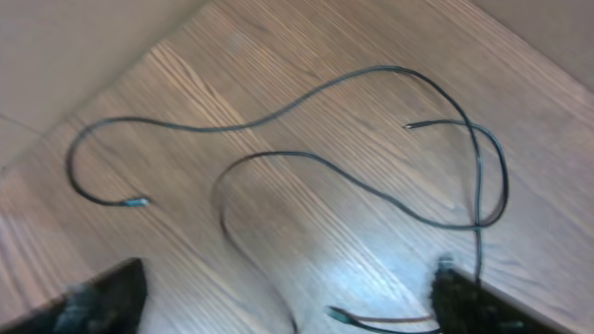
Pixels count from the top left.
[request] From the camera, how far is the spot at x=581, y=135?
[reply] 17.2 inches.
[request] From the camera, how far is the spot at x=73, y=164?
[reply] 17.8 inches.
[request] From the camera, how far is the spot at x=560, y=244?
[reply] 16.1 inches.
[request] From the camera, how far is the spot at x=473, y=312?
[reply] 2.8 inches.
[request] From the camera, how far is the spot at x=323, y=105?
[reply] 18.0 inches.
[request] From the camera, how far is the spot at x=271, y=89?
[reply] 18.3 inches.
